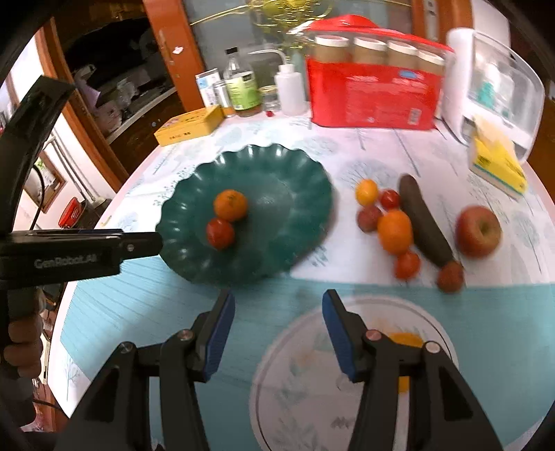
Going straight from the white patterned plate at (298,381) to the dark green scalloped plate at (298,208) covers 19.7 centimeters.
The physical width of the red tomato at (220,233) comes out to 3.3 centimeters.
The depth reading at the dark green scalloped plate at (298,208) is 26.4 centimeters.
